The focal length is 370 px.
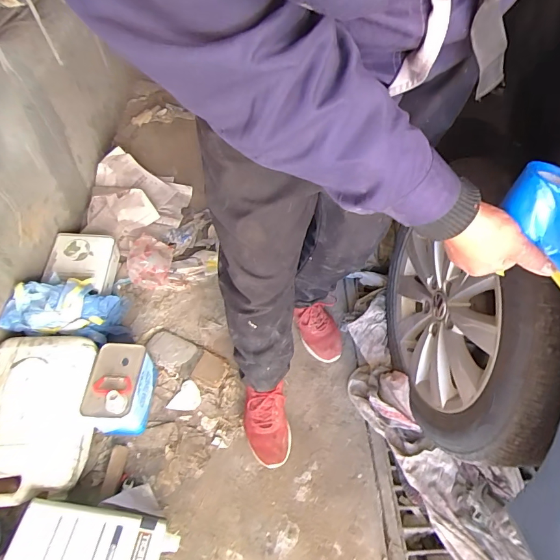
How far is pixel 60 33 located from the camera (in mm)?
1107

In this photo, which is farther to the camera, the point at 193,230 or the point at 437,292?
the point at 193,230

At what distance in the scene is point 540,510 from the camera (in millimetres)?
460

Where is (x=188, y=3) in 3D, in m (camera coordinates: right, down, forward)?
(-0.054, -0.164, 0.220)

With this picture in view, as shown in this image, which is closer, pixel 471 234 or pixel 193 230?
pixel 471 234

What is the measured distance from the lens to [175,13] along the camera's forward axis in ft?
0.738

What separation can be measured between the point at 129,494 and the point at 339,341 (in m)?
0.628

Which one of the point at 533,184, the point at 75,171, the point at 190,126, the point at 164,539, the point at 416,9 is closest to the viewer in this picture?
the point at 416,9

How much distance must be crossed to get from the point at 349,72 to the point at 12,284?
992mm

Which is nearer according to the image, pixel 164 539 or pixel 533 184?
pixel 533 184

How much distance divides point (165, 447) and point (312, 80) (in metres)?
0.899

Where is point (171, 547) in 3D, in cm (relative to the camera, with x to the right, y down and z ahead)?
(-21.3, 52.6, 73.4)

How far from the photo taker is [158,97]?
5.255 feet

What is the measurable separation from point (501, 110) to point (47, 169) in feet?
3.609

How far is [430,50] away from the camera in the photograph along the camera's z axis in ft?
1.065

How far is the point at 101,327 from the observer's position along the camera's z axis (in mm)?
997

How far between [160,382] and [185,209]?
0.639 metres

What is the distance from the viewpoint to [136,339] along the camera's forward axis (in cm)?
105.1

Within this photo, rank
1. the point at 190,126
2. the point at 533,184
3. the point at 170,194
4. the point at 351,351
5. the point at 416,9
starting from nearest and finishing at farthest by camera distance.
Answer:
1. the point at 416,9
2. the point at 533,184
3. the point at 351,351
4. the point at 170,194
5. the point at 190,126

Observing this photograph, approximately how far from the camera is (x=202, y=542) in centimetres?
80.3

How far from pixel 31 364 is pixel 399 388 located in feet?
2.802

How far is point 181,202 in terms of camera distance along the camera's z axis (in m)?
1.361

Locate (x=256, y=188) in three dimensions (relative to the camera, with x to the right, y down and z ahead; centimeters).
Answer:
(-3.2, -12.3, 50.2)
